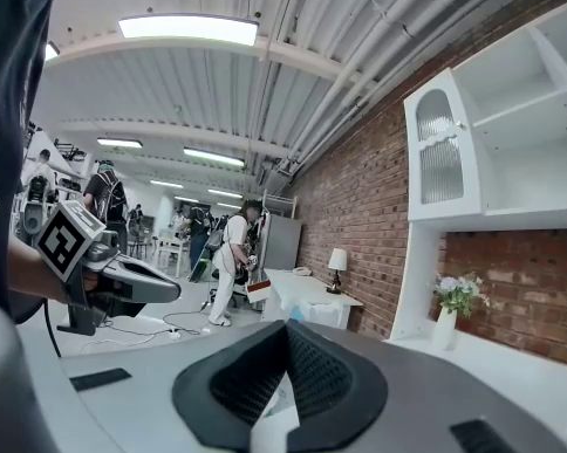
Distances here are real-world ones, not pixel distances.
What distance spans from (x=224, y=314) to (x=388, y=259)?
1.997m

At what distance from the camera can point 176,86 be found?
6.060ft

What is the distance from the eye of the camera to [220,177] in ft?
15.378

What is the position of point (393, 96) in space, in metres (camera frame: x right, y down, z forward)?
(0.935, -1.136, 1.185)

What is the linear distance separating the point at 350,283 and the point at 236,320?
1532mm

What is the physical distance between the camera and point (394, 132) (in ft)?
3.831

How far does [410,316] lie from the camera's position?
0.610m

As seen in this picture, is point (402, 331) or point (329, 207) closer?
point (402, 331)

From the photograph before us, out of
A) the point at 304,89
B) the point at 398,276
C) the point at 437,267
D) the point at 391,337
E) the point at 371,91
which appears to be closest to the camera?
the point at 391,337

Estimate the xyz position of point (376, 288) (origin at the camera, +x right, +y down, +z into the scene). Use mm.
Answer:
(654, 434, 1108)

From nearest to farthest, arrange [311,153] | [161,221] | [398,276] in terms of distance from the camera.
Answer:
[398,276], [311,153], [161,221]

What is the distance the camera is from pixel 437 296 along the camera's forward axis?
2.174 ft

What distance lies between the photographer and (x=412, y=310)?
61.5 centimetres

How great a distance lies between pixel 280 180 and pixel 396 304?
143.16 inches

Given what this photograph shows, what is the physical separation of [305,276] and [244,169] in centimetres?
260.4

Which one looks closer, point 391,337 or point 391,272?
point 391,337

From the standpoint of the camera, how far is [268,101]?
2115mm

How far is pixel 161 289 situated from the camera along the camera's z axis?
7.56 inches

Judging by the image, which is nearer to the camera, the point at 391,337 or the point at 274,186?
the point at 391,337

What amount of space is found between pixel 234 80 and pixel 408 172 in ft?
7.097

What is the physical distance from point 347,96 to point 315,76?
540 mm

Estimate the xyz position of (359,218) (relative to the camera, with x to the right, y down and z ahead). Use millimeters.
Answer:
(660, -75, 1470)

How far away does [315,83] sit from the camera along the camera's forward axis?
5.586 ft
